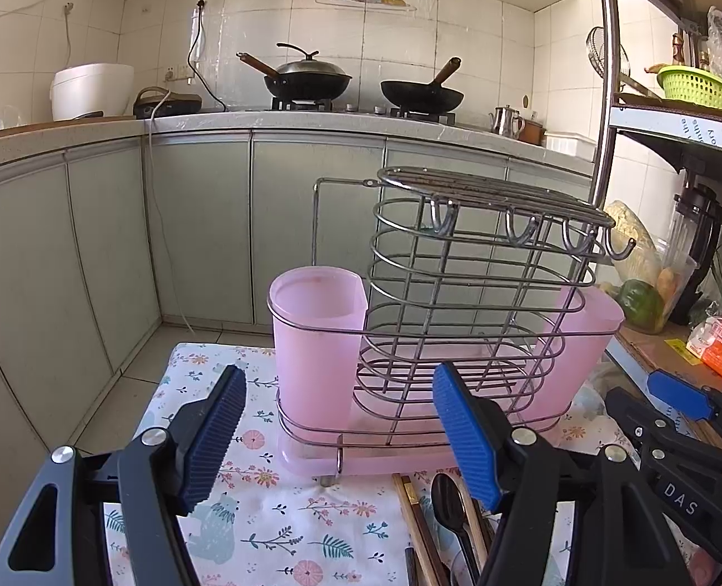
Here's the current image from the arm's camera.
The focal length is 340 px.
Q: Please tell me the depth of the spot at pixel (291,377) as seen from the camera. I need it in centimeters. Round it.
A: About 25 centimetres from the camera.
Q: Please tell me the depth of the black spoon at (452,514) as seen from the camera. I need it in centimeters. Round it.
A: About 23 centimetres from the camera.
Q: Please tell me the depth of the pink cup at (319,342) as seen from the camera. I need it in centimeters. Round it.
A: About 23 centimetres from the camera.
